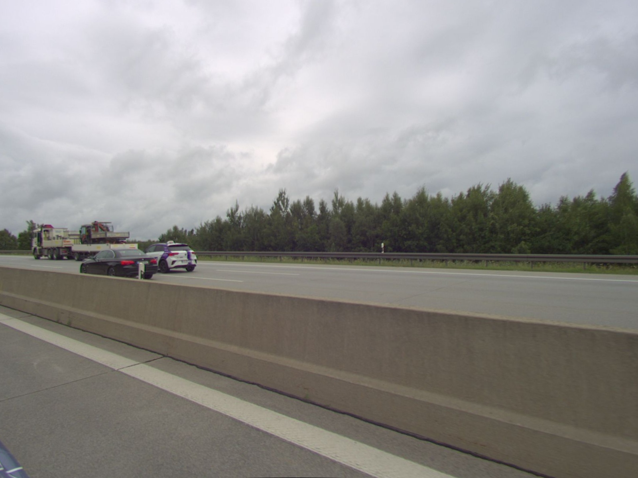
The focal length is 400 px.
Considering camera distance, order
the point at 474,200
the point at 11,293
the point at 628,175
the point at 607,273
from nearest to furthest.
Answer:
the point at 11,293, the point at 607,273, the point at 628,175, the point at 474,200

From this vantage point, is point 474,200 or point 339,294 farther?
point 474,200

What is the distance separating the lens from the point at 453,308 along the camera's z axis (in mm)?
9012

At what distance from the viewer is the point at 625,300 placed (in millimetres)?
9845

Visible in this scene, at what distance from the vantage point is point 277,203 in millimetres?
79323

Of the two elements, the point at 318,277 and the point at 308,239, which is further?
the point at 308,239

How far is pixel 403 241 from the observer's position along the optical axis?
58.3 m

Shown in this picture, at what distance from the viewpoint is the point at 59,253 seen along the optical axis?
126ft

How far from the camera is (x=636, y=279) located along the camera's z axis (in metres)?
14.7

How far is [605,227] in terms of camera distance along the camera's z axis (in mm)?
47769

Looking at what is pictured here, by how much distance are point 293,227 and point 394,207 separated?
20.2 metres

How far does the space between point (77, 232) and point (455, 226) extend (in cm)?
4741

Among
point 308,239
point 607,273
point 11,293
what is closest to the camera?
point 11,293

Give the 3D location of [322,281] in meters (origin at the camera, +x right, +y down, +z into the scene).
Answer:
(0.12, 1.60, 15.36)

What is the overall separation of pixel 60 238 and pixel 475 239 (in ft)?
158

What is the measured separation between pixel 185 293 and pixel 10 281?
455 cm

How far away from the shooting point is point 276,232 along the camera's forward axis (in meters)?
73.9

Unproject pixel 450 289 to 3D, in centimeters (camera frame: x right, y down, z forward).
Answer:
(402, 151, 1243)

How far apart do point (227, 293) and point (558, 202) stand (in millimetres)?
52941

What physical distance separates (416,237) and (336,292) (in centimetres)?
4740

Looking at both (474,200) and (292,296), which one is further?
(474,200)

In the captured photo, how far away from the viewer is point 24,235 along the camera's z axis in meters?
72.7

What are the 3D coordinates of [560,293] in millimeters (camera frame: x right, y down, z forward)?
(6582, 1448, 11269)
